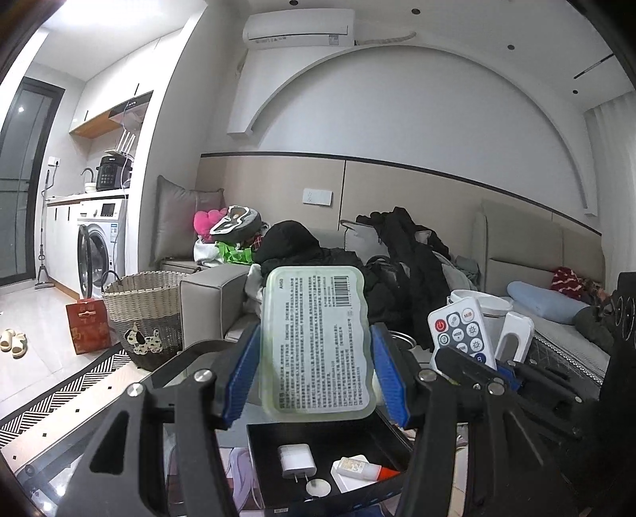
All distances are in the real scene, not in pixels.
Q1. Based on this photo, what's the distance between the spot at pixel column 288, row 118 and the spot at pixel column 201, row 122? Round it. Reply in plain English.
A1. Around 0.6 m, point to point.

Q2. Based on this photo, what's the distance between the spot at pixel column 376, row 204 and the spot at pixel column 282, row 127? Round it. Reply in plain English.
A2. Around 0.8 m, point to point.

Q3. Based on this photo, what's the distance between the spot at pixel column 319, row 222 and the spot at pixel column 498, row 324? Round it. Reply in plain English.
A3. Around 1.2 m, point to point.

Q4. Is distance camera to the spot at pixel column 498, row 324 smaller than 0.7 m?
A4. yep

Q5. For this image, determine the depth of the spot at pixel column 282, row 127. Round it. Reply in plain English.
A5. The camera is 1.5 m from the spot at pixel column 282, row 127.

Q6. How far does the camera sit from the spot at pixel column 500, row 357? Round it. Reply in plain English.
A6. 0.3 m or so.

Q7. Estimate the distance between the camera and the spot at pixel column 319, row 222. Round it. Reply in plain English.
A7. Estimated at 1.5 m.

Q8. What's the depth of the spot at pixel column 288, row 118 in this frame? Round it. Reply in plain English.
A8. Its depth is about 1.5 m.

